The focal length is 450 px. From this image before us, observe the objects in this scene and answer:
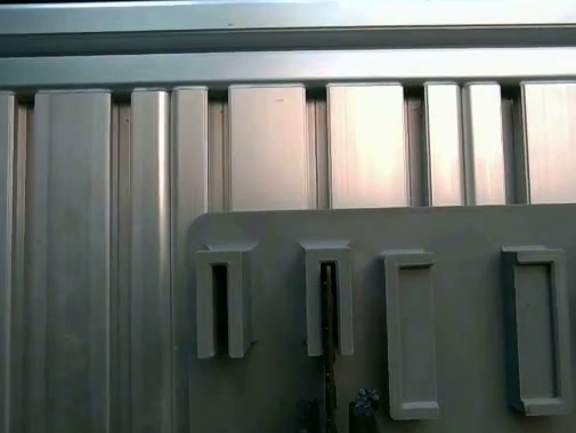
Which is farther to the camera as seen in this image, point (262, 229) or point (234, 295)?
point (262, 229)

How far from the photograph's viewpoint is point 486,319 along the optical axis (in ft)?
0.555

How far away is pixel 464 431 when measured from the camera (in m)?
0.167

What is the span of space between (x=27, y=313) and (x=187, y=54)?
0.398ft

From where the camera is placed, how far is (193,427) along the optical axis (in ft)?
0.561

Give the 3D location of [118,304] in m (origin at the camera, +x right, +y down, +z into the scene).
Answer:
(-0.067, 0.035, 0.179)

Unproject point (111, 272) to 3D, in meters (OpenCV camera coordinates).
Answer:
(-0.070, 0.022, 0.180)

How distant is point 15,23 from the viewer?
0.609ft

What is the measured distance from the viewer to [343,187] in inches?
7.08

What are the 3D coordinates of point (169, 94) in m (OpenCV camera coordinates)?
(-0.048, -0.050, 0.186)

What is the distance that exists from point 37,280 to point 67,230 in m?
0.023

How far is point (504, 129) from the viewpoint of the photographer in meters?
0.183

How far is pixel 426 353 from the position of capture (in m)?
0.161

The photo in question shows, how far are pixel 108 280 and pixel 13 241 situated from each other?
1.66 inches

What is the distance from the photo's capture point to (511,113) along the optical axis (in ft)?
0.605

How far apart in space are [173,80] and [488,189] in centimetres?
13.4

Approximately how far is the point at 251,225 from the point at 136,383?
0.077 meters

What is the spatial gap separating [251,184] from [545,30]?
0.449ft

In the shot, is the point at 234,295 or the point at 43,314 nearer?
the point at 234,295

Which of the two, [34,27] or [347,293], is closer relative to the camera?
[347,293]

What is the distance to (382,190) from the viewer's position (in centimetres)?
17.9
